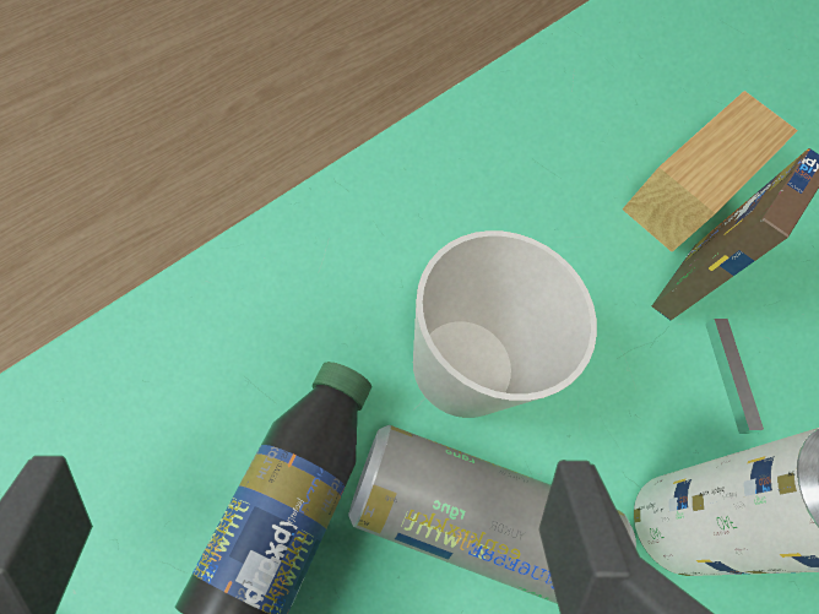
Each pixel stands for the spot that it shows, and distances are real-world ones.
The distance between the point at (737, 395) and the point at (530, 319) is 147 mm.
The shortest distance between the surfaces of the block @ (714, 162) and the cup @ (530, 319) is 135 mm.
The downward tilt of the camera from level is 64°.
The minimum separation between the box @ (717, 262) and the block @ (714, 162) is 8 mm.
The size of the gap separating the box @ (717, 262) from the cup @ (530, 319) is 94 mm.
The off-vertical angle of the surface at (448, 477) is 76°.
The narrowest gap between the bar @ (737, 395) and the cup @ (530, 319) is 135 mm.
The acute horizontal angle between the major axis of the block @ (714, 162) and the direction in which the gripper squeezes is 43°.
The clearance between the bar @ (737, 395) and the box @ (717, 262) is 19 mm.
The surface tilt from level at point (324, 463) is 26°.
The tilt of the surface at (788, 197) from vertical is 90°.
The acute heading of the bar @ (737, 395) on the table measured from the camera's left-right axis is 85°.
